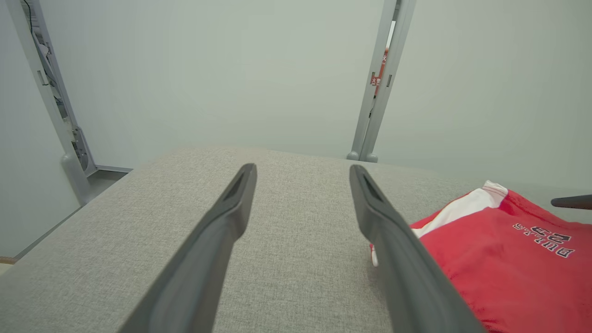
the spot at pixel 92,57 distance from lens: 67.6 centimetres.
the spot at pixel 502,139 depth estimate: 71.9 centimetres.
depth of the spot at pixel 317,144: 77.9 centimetres.
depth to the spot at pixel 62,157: 59.3 centimetres.
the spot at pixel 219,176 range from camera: 35.9 centimetres.
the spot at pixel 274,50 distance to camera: 64.4 centimetres.
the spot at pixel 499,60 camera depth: 61.1 centimetres.
